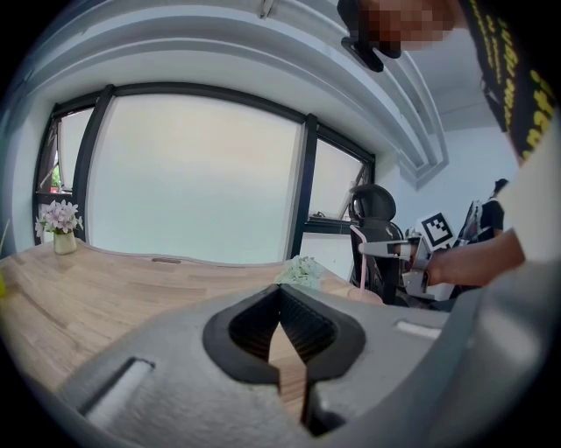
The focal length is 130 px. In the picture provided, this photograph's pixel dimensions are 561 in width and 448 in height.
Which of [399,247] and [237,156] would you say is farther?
[237,156]

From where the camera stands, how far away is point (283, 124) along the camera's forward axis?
89.6cm

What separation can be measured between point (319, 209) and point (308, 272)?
0.926 meters

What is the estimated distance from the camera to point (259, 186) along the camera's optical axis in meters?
0.897

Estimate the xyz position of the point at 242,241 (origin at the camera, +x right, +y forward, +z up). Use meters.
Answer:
(-0.273, 0.897, -0.128)

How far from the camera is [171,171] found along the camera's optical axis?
2.131ft

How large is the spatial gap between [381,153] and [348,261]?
126.6 cm

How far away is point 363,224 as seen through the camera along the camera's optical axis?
0.540m

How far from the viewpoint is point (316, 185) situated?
3.760ft

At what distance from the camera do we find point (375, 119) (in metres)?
0.891

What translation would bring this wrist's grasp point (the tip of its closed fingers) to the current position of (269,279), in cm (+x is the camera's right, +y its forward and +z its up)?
(-5.1, 34.3, -15.2)

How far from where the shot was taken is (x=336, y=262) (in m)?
1.248

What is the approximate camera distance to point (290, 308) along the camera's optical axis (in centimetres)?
8.8

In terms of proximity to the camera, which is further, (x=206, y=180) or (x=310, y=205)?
(x=310, y=205)

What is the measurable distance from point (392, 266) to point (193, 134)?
1132 millimetres

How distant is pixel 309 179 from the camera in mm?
937

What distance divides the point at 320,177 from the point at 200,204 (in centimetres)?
100.0

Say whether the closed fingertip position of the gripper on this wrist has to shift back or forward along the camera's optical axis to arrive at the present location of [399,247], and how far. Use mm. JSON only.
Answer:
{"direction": "forward", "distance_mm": 92}

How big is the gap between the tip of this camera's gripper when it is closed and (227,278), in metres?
0.380

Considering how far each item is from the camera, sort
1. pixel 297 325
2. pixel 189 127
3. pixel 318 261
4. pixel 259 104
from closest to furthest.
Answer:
pixel 297 325 → pixel 189 127 → pixel 259 104 → pixel 318 261

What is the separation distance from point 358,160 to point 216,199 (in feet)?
4.843

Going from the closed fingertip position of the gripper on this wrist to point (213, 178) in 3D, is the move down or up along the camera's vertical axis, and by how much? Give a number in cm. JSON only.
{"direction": "up", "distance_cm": 33.3}

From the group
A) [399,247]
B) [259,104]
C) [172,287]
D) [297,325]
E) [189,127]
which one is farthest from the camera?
[259,104]

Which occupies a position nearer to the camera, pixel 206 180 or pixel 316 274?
pixel 316 274

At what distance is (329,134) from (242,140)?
717 millimetres

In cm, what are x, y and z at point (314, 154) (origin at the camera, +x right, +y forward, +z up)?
(24.7, 92.5, 52.0)

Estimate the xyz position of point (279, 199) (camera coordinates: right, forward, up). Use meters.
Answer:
(-0.018, 0.970, 0.170)
